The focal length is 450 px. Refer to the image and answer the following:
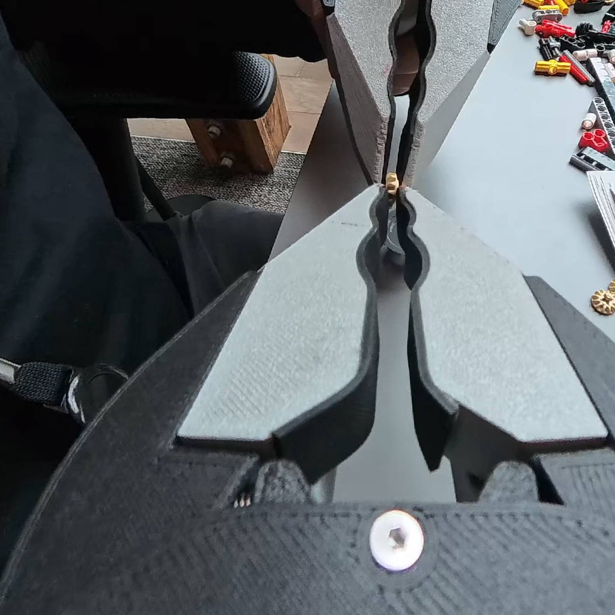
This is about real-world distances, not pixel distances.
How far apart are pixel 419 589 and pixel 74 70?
1.344 feet

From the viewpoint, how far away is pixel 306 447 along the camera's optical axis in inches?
2.83

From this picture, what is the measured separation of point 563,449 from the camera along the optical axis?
0.062 meters

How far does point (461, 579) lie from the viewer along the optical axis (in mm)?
50

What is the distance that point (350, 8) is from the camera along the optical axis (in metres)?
0.141

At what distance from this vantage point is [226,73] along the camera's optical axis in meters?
0.341

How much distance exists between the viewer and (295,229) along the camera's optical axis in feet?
0.827

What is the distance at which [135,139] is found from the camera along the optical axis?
4.335ft

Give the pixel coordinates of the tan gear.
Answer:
[392, 180]

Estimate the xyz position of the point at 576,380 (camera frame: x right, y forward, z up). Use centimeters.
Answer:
(4.5, 6.9, -1.2)

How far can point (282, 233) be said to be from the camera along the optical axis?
0.827 feet

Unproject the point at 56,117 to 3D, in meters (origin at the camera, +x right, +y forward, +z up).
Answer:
(-0.148, 0.293, 0.120)

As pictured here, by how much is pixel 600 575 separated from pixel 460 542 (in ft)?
0.048

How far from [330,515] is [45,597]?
0.102ft
